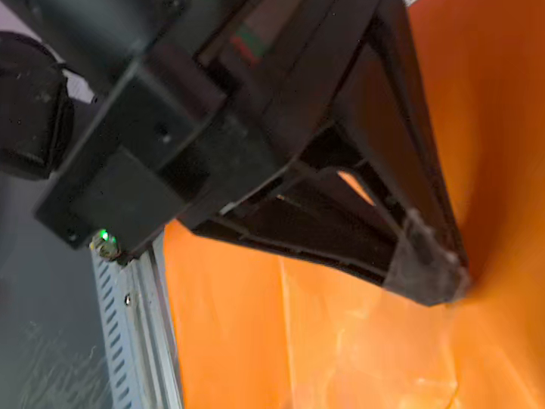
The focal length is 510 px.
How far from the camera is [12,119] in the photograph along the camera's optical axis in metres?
0.37

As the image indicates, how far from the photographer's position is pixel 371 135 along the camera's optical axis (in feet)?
0.35

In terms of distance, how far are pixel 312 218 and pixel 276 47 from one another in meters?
0.06

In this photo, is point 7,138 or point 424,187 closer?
point 424,187

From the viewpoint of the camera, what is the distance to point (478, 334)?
0.14m

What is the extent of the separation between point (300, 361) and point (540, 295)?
8.6cm

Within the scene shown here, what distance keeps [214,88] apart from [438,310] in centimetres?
10.1

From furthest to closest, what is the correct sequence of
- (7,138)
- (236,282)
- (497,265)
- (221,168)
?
(7,138) → (236,282) → (497,265) → (221,168)

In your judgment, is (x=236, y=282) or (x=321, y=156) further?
(x=236, y=282)

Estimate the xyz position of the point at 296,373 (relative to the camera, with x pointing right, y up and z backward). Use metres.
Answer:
(0.009, -0.058, -0.186)

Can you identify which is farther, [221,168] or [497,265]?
[497,265]

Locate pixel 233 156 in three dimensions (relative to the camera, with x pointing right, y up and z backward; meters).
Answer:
(-0.007, 0.007, -0.086)

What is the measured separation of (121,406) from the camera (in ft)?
1.34

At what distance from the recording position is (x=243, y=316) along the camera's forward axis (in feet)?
0.69

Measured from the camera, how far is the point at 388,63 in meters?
0.12

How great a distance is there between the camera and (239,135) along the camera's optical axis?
3.30 inches

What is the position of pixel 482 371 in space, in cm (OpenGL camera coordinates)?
(5.9, -4.4, -14.2)

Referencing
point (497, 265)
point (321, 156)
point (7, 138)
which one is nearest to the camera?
point (321, 156)

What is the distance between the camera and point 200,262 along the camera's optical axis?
0.23m

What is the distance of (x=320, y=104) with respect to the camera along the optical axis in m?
0.09

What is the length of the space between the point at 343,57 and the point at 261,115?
2.7cm

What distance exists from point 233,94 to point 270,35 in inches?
0.55

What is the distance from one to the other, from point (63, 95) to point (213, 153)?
0.36 metres
